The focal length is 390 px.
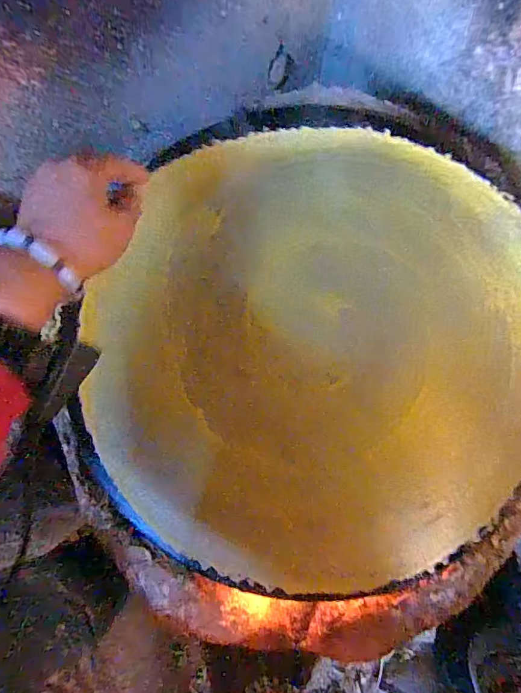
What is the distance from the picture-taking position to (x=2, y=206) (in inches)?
27.40

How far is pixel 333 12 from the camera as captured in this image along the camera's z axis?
2.681 feet

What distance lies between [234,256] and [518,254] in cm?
33.4

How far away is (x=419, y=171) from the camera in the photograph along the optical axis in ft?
1.589

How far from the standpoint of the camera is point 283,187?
48.5 cm

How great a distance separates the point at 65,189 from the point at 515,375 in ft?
2.488

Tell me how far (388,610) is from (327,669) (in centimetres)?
42.3

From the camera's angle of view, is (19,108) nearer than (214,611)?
No

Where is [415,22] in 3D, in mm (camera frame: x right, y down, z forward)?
(271, -544, 724)

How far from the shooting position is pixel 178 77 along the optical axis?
74.8cm

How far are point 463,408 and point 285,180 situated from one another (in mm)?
334

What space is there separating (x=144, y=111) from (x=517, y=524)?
0.859m

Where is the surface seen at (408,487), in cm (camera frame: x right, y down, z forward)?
(16.4, 15.8, 40.5)

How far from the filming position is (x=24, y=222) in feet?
2.364

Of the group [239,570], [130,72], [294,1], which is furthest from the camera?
[294,1]

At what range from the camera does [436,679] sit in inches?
25.15

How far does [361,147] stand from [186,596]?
0.558m

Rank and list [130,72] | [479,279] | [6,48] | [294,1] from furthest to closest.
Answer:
[294,1], [130,72], [6,48], [479,279]

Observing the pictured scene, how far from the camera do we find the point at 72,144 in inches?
28.16

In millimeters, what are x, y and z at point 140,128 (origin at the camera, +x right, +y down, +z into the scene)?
(-205, -373, 761)

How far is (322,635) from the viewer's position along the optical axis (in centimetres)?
43.2

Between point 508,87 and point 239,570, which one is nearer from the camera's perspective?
point 239,570
